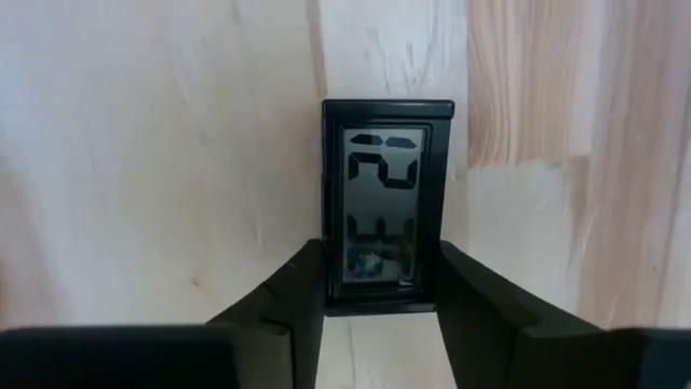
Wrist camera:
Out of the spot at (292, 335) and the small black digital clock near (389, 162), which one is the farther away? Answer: the small black digital clock near (389, 162)
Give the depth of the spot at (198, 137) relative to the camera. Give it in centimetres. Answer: 10.6 centimetres
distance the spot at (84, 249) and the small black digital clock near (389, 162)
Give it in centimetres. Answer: 10.0 centimetres
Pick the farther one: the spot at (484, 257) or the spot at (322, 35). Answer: the spot at (484, 257)
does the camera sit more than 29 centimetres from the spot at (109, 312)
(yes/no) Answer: no
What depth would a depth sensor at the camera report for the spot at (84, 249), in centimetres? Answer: 11.1 centimetres
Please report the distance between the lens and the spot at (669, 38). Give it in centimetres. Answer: 11.2 centimetres
